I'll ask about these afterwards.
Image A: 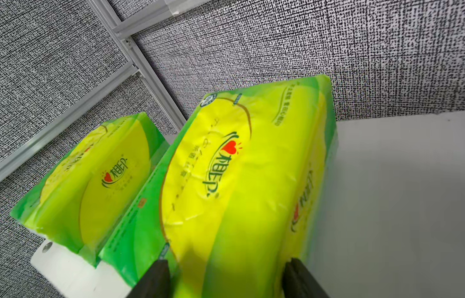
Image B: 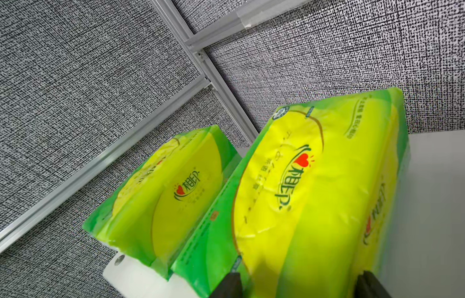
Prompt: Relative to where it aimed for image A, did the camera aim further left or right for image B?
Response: Left.

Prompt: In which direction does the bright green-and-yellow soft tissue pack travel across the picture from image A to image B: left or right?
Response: Right.

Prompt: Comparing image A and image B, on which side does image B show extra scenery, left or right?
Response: Left.

